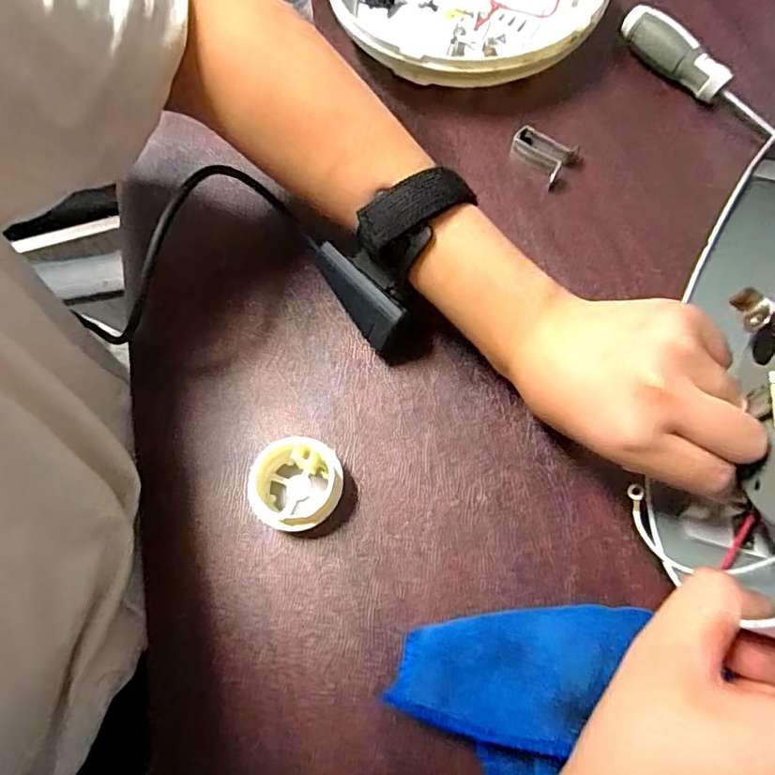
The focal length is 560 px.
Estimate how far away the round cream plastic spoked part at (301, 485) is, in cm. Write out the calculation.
Endpoints: (246, 485), (344, 485)
Actual size ≈ 5.1 cm
Size in pixels = 344 - 246 = 98 px
Distance from the camera = focal length × actual size / size in pixels = 560 × 5.1 / 98 = 29.1 cm
